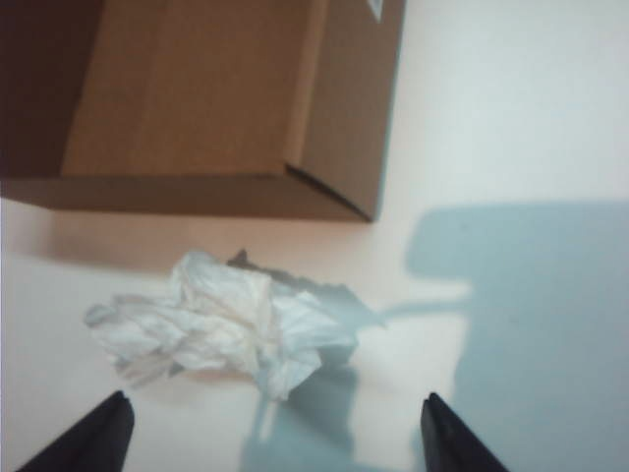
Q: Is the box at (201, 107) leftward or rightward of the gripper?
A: left
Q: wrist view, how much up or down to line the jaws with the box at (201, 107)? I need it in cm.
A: up 1.9
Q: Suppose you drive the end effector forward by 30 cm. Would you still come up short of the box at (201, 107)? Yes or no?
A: no
